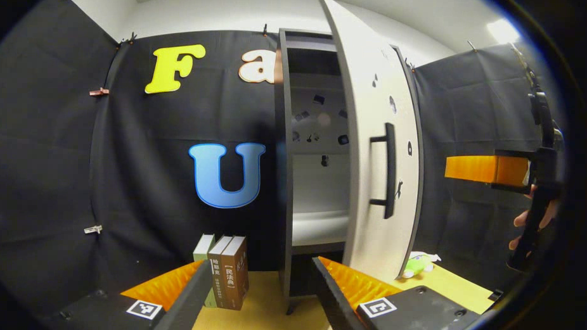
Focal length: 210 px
nearer the camera, the spot at pixel (115,55) or the spot at pixel (233,22) ... spot at pixel (115,55)
nearer the camera, the spot at pixel (311,95) or the spot at pixel (418,212) ... spot at pixel (418,212)
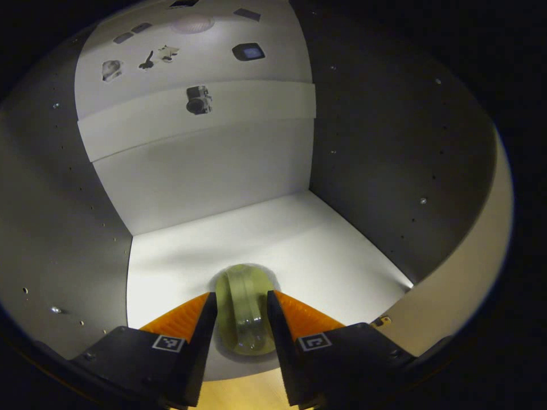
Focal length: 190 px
nearer the camera, the spot at pixel (209,124) or the white cabinet floor at (286,238) ... spot at pixel (209,124)
nearer the camera, the spot at pixel (312,188) or the spot at pixel (326,221) ... spot at pixel (326,221)
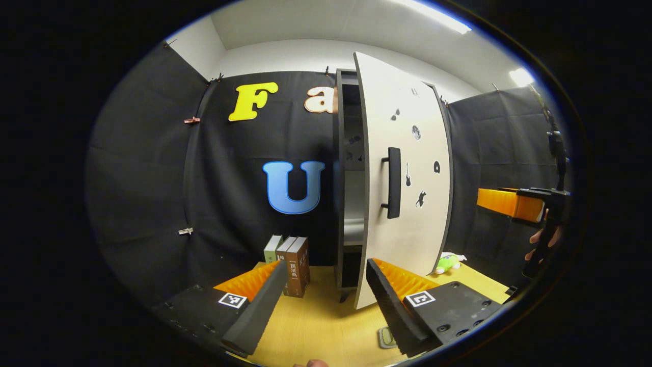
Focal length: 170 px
nearer the camera, the spot at pixel (338,286) or the small green toy at (448,263) ... spot at pixel (338,286)
nearer the camera, the spot at pixel (264,88) or the spot at pixel (453,233) ... spot at pixel (264,88)
